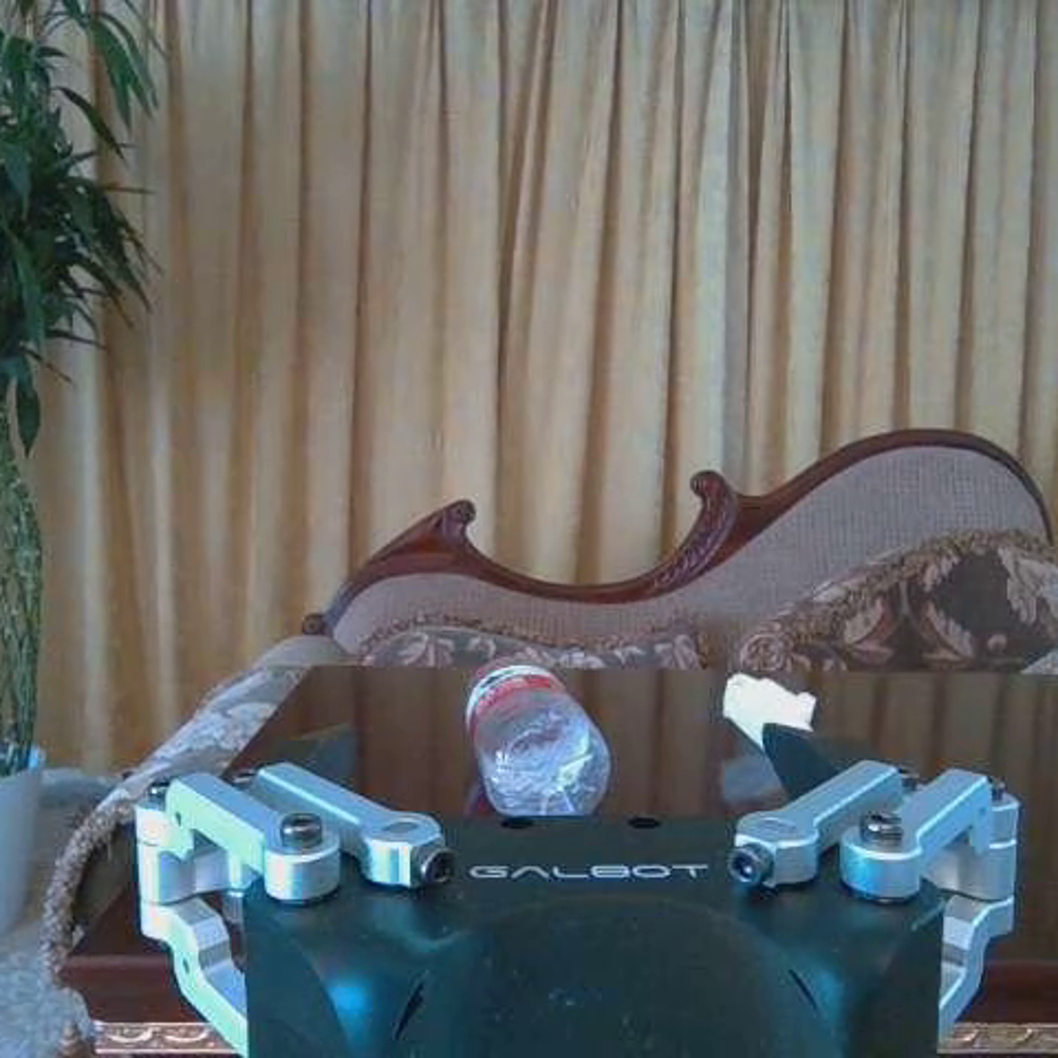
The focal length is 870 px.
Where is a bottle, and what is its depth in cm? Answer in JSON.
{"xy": [536, 737], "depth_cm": 43.8}
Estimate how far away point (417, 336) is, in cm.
243.7
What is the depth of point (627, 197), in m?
2.425
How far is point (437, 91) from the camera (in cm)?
237.6
